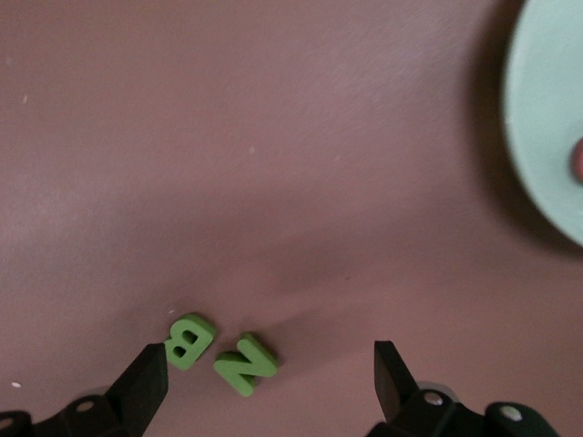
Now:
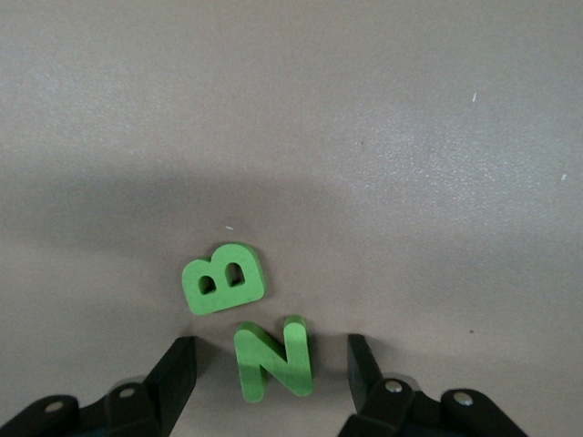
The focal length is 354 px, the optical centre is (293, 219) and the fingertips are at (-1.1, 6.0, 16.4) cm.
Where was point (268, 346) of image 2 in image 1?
[236, 361]
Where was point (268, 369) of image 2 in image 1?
[244, 373]
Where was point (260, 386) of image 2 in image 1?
[246, 384]
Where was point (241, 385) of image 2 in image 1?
[236, 390]
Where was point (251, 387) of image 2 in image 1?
[242, 387]
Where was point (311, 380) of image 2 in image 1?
[273, 361]
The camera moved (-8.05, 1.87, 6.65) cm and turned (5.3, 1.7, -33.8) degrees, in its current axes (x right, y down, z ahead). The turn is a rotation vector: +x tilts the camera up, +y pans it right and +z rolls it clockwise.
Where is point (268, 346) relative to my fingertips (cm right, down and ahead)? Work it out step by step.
Same point in image 1: (236, 361)
Lens distortion: small
Corrected for the turn = (236, 361) rotated by (-5.3, -1.7, 33.8) degrees = (141, 338)
Disparity in x = 141 - 268 = -127 px
Pixels from centre = 141 - 293 = -152 px
Depth = (focal length * move right - pixels from centre * move ahead) / disparity = (354 * (-8.05) - (-152) * 6.65) / (-127) = (-2849.7 - (-1010.8)) / (-127) = -1838.9 / (-127) = 14.5 cm
Right of the camera = (x - centre x) * depth / focal length = (268 - 293) * 14.5 / 354 = -1.0 cm
Down from the camera = (y - centre y) * depth / focal length = (346 - 219) * 14.5 / 354 = 5.2 cm
From the fingertips = (right, down, depth) - fingertips = (-1.0, 5.2, 14.5) - (-1.1, 6.0, 16.4) = (0.1, -0.8, -1.9) cm
Would closing now pinch that exact spot? yes
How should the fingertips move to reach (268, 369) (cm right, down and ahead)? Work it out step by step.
Same point in image 1: (244, 373)
Lens distortion: small
Corrected for the turn = (244, 373) rotated by (-5.3, -1.7, 33.8) degrees = (141, 353)
Disparity in x = 141 - 268 = -127 px
Pixels from centre = 141 - 293 = -152 px
Depth = (focal length * move right - pixels from centre * move ahead) / disparity = (354 * (-8.05) - (-152) * 6.65) / (-127) = (-2849.7 - (-1010.8)) / (-127) = -1838.9 / (-127) = 14.5 cm
Right of the camera = (x - centre x) * depth / focal length = (268 - 293) * 14.5 / 354 = -1.0 cm
Down from the camera = (y - centre y) * depth / focal length = (369 - 219) * 14.5 / 354 = 6.1 cm
From the fingertips = (right, down, depth) - fingertips = (-1.0, 6.1, 14.5) - (-1.1, 6.0, 16.4) = (0.1, 0.1, -1.9) cm
Would closing now pinch that exact spot? yes
